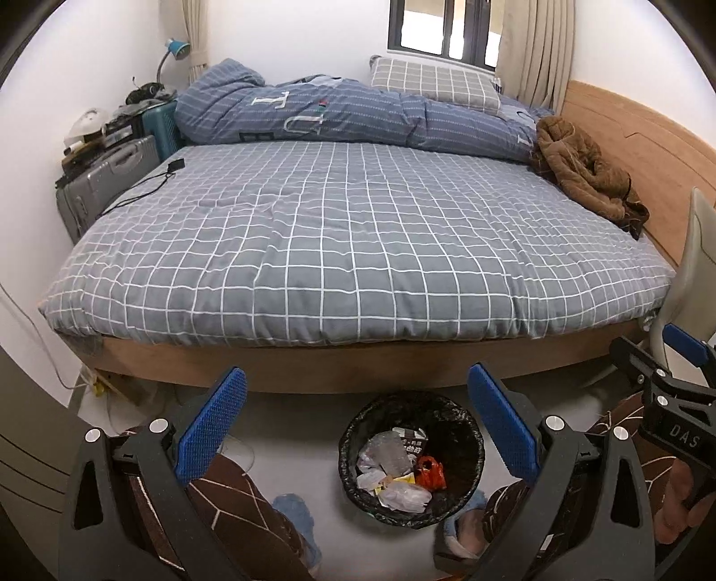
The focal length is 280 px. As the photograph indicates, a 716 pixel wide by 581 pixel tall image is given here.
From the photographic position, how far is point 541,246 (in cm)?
49.1

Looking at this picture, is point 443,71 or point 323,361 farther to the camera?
point 443,71

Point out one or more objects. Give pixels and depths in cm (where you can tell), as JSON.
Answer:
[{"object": "black cable", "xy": [176, 165]}, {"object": "black liner", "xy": [466, 429], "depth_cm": 48.2}, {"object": "pillow", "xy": [434, 83], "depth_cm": 94.9}, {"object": "red bag", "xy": [432, 475], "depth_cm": 50.4}, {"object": "brown garment", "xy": [582, 170]}, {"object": "blue duvet", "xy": [340, 112], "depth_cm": 86.3}]

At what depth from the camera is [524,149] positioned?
3.154ft

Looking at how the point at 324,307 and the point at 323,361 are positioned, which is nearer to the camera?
the point at 324,307

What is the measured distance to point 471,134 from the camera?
910 mm

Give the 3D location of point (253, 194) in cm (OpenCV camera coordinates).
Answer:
(-22.6, -22.2, 55.6)

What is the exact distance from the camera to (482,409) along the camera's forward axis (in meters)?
0.10

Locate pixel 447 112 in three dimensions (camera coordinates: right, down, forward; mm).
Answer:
(362, -720, 877)

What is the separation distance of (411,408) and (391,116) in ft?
3.15

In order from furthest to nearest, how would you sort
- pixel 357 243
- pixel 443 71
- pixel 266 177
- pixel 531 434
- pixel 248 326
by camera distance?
pixel 443 71 > pixel 266 177 > pixel 357 243 > pixel 248 326 > pixel 531 434

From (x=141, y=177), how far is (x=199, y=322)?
0.88 m

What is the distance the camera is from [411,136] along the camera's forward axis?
93.4cm

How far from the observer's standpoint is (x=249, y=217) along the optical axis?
474mm

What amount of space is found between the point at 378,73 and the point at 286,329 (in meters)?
1.25

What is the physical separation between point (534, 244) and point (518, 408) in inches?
21.75

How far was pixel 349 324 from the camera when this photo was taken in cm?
35.8

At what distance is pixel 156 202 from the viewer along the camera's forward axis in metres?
0.54
